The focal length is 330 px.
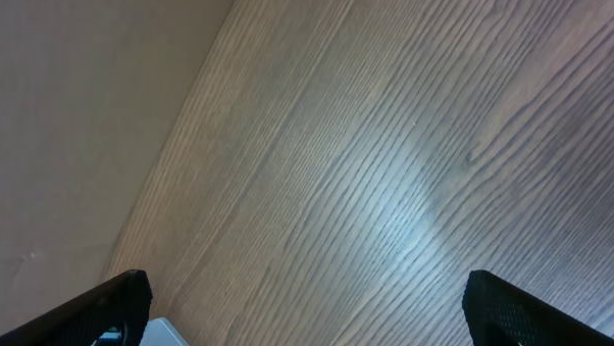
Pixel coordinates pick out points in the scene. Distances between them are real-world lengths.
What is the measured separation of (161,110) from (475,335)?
48.8 cm

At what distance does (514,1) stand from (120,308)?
1.325ft

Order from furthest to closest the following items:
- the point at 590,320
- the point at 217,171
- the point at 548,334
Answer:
the point at 217,171 → the point at 590,320 → the point at 548,334

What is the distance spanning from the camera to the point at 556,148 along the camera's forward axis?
309 millimetres

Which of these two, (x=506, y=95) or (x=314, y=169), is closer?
(x=506, y=95)

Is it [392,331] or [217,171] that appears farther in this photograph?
[217,171]

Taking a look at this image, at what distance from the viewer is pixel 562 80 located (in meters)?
0.308

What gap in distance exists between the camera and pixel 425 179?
1.172ft

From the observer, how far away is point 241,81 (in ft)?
1.505

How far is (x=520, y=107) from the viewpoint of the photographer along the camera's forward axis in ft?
1.054

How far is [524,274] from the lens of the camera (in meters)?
0.319

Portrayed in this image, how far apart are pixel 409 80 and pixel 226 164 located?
26.4 cm

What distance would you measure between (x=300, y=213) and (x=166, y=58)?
273 mm

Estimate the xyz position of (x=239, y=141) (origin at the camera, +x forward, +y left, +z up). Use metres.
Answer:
(0.458, 0.094, 0.044)

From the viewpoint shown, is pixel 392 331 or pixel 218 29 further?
pixel 218 29

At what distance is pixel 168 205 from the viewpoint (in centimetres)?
51.1

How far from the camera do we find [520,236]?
321mm

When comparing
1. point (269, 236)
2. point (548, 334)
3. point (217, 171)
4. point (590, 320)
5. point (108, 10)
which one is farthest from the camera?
point (217, 171)

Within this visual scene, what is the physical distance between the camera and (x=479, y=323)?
8.8 centimetres

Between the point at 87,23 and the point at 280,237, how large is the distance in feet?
1.061

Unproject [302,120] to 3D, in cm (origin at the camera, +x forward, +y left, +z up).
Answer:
(41.9, 0.6, 6.6)

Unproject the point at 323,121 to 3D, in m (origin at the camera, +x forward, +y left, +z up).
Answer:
(0.407, -0.020, 0.063)

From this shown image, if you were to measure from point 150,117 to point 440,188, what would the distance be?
39.7cm
